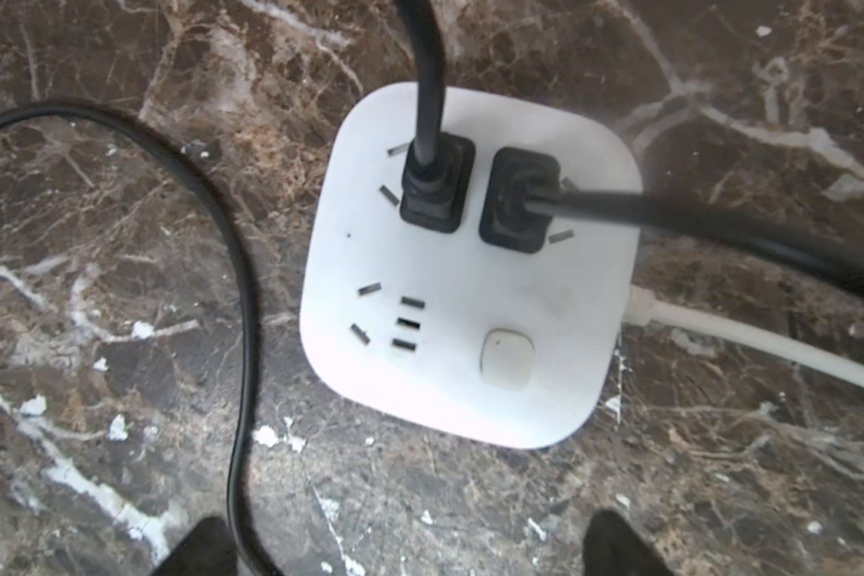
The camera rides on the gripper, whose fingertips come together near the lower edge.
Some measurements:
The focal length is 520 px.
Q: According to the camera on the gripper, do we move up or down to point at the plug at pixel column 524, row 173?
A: up
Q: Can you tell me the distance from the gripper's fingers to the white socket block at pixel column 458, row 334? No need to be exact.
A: 7 cm
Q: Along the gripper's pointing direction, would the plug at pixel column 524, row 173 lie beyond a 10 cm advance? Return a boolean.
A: false
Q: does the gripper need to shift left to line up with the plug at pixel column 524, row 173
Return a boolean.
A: false
